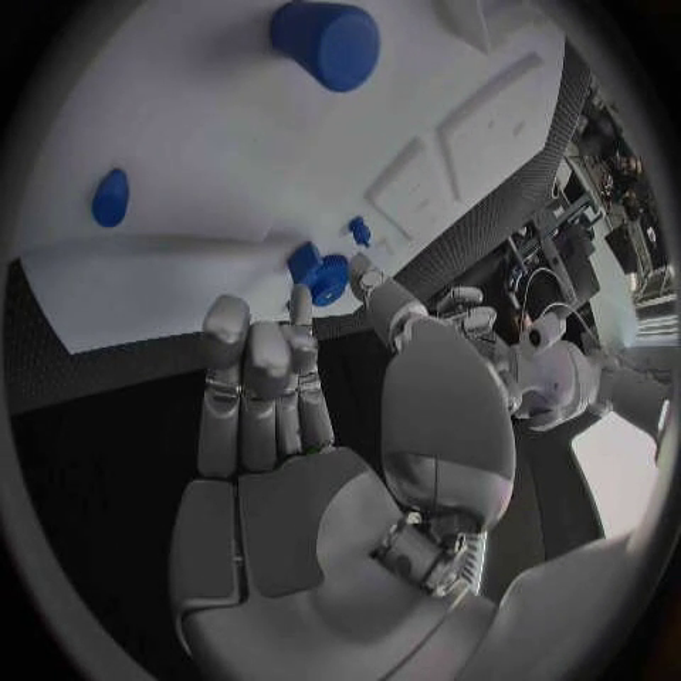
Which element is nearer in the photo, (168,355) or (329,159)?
(329,159)

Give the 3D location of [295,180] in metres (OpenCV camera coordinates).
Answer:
(-0.021, -0.069, 0.090)

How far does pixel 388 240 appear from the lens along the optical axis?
0.625 ft

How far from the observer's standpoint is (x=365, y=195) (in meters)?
0.123

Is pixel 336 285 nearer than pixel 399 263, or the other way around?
pixel 336 285

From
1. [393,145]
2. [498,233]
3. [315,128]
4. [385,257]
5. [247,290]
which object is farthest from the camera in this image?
[498,233]

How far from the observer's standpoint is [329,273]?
0.169 metres

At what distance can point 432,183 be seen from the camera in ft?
0.415

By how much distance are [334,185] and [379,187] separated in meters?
0.034

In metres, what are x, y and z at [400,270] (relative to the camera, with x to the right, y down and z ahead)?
(0.106, -0.089, 0.290)

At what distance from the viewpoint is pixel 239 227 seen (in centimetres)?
8.8

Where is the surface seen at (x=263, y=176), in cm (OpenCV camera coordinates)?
(-3.4, -6.1, 7.4)

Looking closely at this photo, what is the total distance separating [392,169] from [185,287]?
0.516ft

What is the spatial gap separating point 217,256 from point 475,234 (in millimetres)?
419

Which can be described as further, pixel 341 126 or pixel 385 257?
pixel 385 257

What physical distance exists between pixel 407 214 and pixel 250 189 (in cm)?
13.3

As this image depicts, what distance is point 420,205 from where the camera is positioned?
0.146 m

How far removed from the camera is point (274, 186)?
0.270ft

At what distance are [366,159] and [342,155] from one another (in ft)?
0.059

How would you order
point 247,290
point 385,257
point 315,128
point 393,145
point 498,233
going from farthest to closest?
point 498,233, point 385,257, point 247,290, point 393,145, point 315,128

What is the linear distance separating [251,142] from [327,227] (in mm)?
84

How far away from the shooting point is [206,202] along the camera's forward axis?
0.220 feet

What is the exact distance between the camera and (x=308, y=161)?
0.083 m
